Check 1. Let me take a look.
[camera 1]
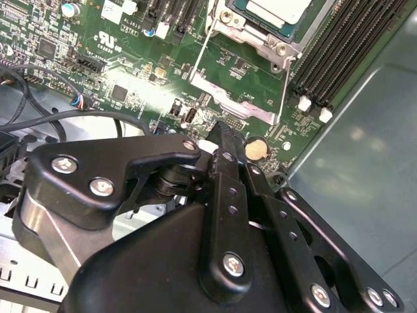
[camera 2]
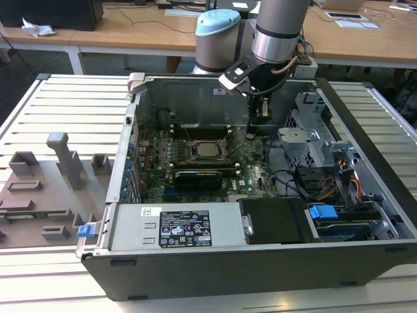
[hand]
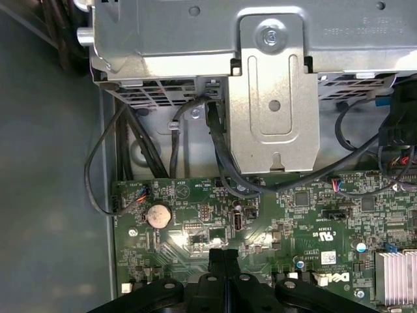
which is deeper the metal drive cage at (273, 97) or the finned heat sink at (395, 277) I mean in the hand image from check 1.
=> the finned heat sink
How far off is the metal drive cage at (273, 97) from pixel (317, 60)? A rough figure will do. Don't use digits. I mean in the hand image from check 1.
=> three centimetres
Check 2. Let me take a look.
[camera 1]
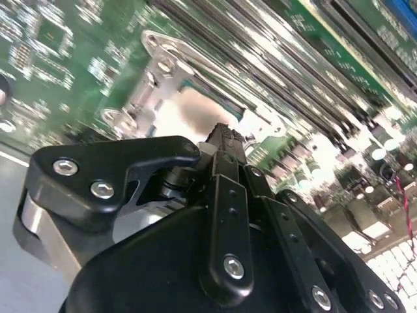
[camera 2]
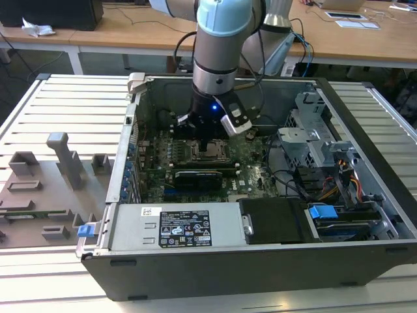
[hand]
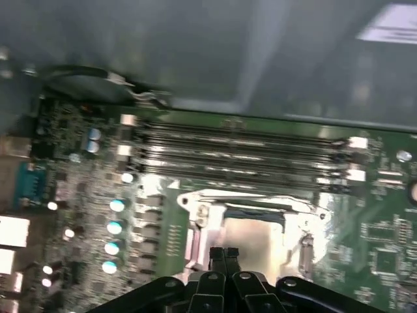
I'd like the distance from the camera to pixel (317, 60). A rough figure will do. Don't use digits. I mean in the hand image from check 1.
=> fourteen centimetres
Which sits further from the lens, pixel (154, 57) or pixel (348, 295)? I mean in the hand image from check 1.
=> pixel (348, 295)
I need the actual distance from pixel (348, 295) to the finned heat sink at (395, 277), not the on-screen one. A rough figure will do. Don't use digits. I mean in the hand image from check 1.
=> four centimetres
